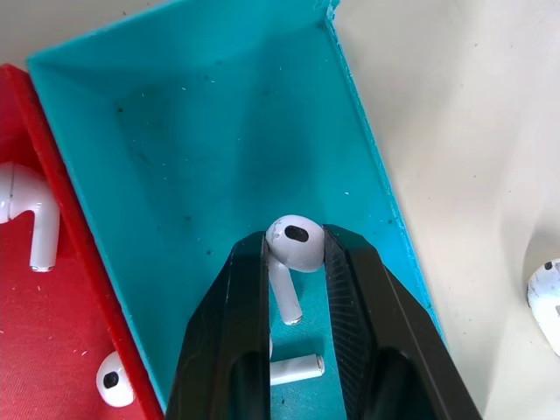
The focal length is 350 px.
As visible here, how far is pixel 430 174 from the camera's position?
128mm

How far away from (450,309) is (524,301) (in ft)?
0.094

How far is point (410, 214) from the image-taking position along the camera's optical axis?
0.128 m

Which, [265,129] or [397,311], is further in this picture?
[265,129]

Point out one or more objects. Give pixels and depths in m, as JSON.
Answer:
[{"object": "earbuds", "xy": [290, 245], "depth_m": 0.096}, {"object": "blue tray", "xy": [202, 139], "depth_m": 0.127}]

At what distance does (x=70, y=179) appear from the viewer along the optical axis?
90 mm

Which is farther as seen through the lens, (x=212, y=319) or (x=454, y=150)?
(x=454, y=150)

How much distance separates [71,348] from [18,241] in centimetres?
4.5

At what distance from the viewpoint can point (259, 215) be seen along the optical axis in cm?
12.8

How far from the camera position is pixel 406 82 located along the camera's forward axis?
126 mm

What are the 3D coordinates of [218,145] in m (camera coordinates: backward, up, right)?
(-0.127, 0.023, -0.021)

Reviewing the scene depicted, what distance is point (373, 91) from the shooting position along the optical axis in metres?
0.126

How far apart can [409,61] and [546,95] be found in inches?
2.09

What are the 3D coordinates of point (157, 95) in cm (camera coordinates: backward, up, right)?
(-12.6, 4.1, -4.3)

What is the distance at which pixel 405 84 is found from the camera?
126 mm

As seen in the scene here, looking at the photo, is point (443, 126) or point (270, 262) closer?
point (270, 262)

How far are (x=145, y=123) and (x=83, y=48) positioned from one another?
39mm

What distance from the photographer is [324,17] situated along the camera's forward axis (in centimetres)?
12.1
